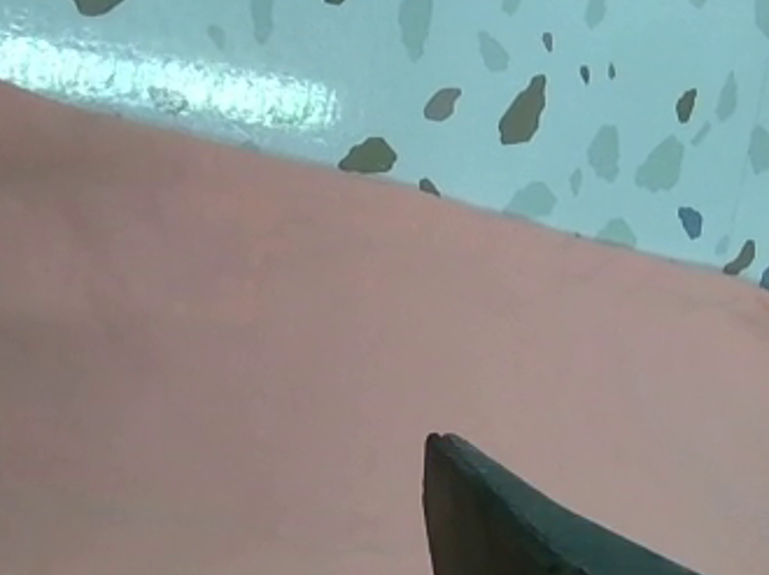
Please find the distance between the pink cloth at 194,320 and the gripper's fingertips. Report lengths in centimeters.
10.6 cm

